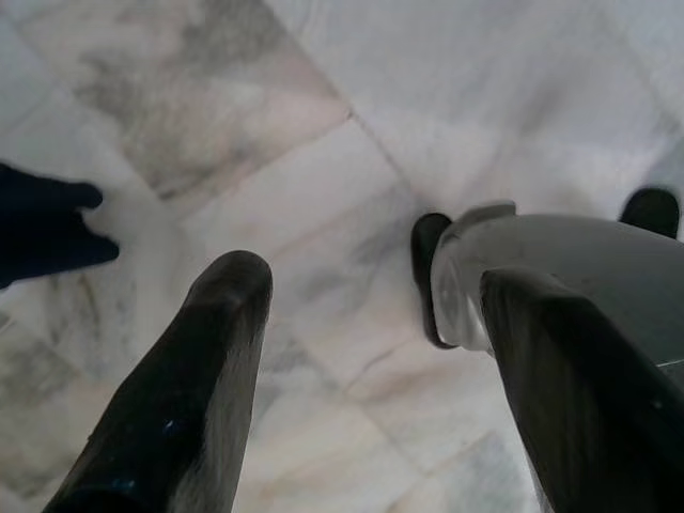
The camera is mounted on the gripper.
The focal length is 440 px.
(1) So how far away from us is the marble floor @ [320, 159] in this picture? Answer in inches.
Solution: 24.4 inches
(2) From where this photo was taken, how far away is the spot at pixel [473, 57]? Answer in inches.
Solution: 22.7 inches
(3) What's the depth of the spot at pixel [360, 18] in this frame? Answer in inches.
Solution: 22.9 inches
